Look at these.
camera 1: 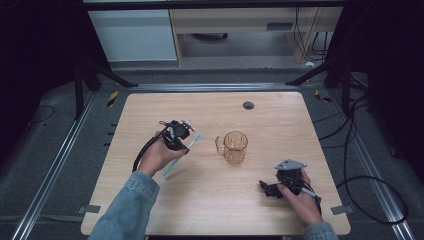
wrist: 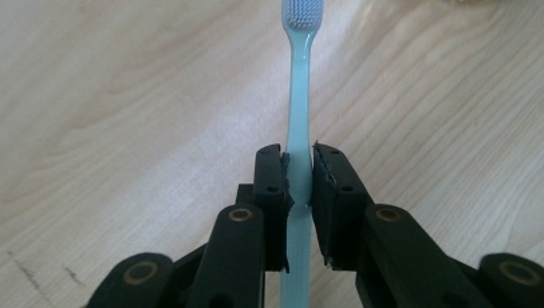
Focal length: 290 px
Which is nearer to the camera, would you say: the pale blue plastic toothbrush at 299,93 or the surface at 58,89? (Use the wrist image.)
pale blue plastic toothbrush at 299,93
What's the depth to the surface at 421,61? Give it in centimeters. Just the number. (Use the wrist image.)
16.9
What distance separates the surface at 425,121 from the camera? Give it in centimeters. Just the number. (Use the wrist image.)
16.7
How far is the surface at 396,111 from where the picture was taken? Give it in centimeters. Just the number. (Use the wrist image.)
16.8
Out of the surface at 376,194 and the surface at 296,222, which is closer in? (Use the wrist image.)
surface at 296,222
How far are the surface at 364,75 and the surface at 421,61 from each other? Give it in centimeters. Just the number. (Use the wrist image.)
3.4
